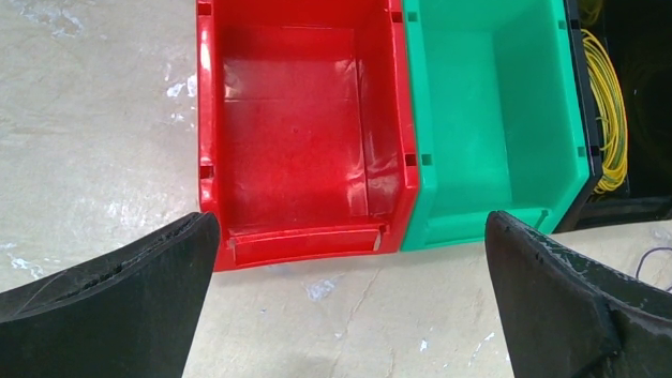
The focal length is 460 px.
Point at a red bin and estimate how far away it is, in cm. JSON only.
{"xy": [308, 142], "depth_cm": 33.3}
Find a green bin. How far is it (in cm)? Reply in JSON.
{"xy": [494, 94], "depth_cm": 38.1}
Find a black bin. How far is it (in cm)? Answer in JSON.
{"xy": [642, 27], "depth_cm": 38.4}
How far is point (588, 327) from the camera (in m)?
0.079
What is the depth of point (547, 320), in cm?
9.7
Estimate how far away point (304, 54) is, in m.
0.342
